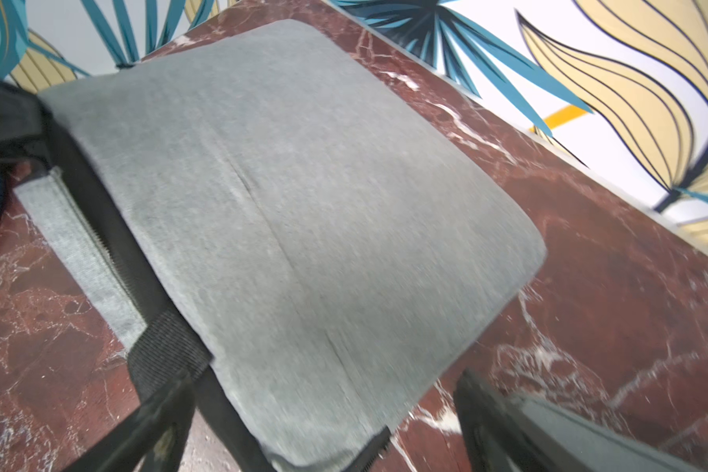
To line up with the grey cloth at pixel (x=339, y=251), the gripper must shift right.
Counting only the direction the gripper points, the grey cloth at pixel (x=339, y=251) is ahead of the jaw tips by 11.8cm.
